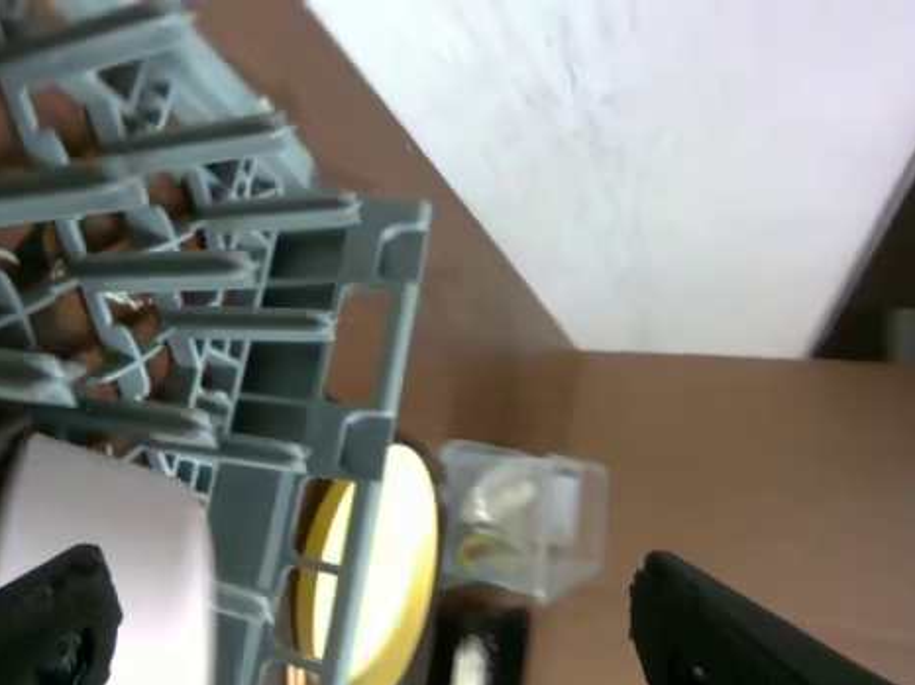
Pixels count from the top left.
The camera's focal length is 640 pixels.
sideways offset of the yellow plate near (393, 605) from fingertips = Right 1.5 cm.
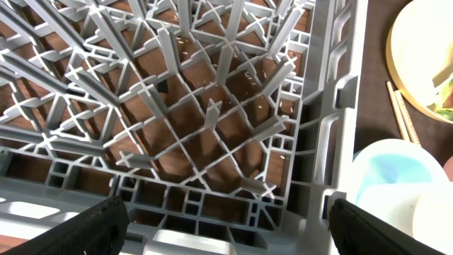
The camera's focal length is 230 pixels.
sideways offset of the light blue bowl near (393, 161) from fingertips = Right 17.5 cm.
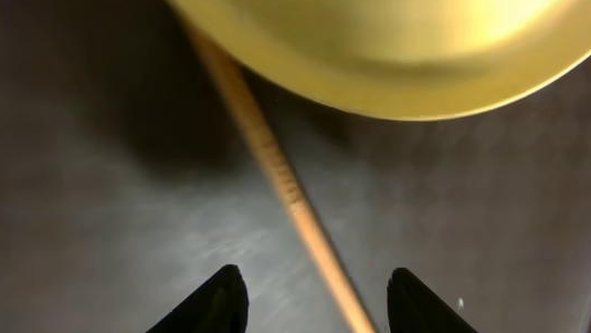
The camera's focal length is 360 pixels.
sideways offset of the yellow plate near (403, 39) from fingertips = Right 3.0 cm.
